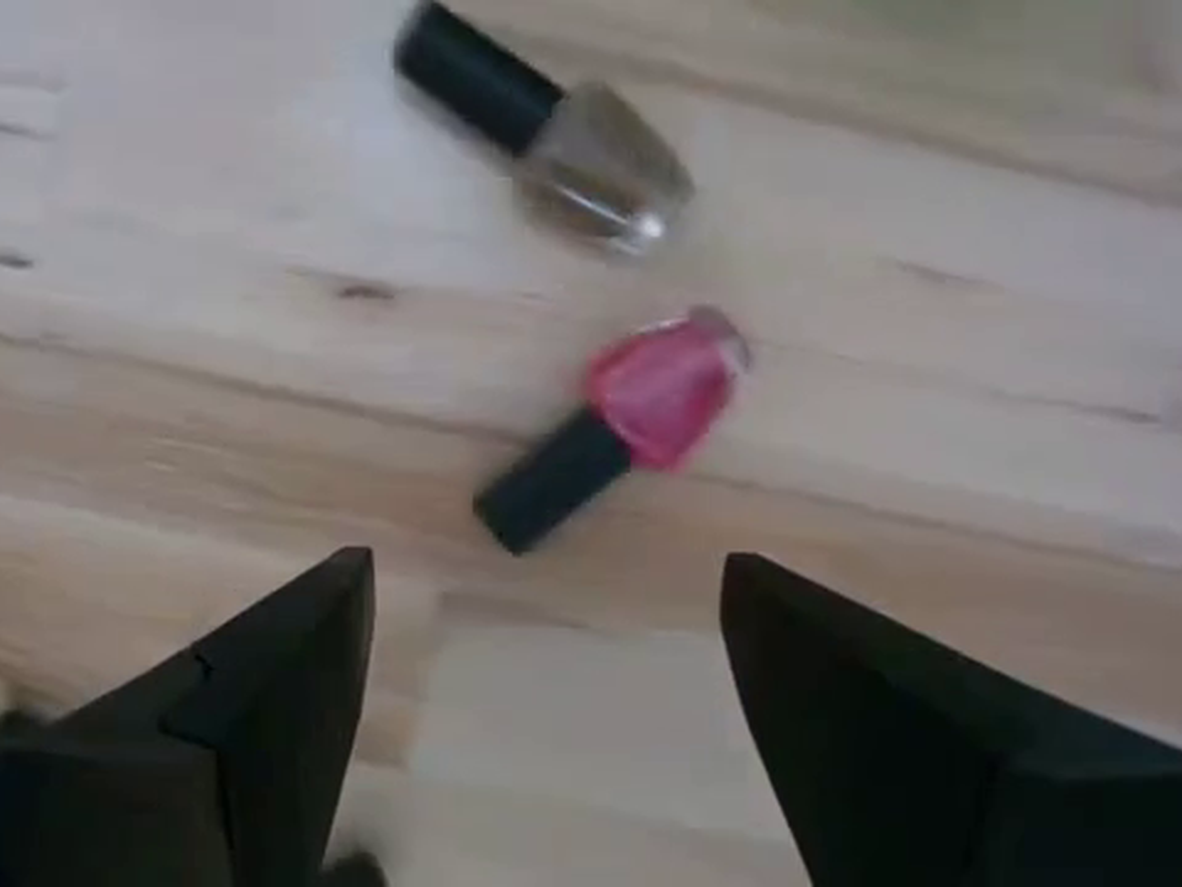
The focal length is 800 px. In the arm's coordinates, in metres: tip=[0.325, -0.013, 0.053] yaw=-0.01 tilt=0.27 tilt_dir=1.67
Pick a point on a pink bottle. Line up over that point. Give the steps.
Pink bottle: at (619, 427)
Going straight down, the gripper lands at: (536, 523)
Gap right in the picture ≈ 0.016 m
Gap up in the picture ≈ 0.019 m
Picture right, in the arm's axes = (cos(yaw), sin(yaw)) = (cos(-0.01), sin(-0.01)) = (1.000, -0.010)
Picture up, in the arm's axes = (-sin(yaw), cos(yaw)) = (0.010, 1.000)
Move = gap right × picture right + gap up × picture up = 0.016 × (1.000, -0.010) + 0.019 × (0.010, 1.000) = (0.016, 0.019) m
New position = tip + move = (0.325, -0.013) + (0.016, 0.019) = (0.341, 0.006) m
Distance to move = √(0.016² + 0.019²) = 0.025 m
Lined up to begin with (within 0.02 m)? 0.025 ≥ 0.02, so no
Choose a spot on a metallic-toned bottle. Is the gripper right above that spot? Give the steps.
Metallic-toned bottle: at (547, 129)
Going straight down, the gripper lands at: (536, 523)
Gap right in the picture ≈ 0.001 m
Gap up in the picture ≈ 0.074 m
Picture right, in the arm's axes = (cos(yaw), sin(yaw)) = (cos(-0.01), sin(-0.01)) = (1.000, -0.010)
Picture up, in the arm's axes = (-sin(yaw), cos(yaw)) = (0.010, 1.000)
Move = gap right × picture right + gap up × picture up = 0.001 × (1.000, -0.010) + 0.074 × (0.010, 1.000) = (0.002, 0.074) m
New position = tip + move = (0.325, -0.013) + (0.002, 0.074) = (0.327, 0.061) m
Distance to move = √(0.002² + 0.074²) = 0.074 m
Lined up (within 0.02 m)? 0.074 ≥ 0.02, so no
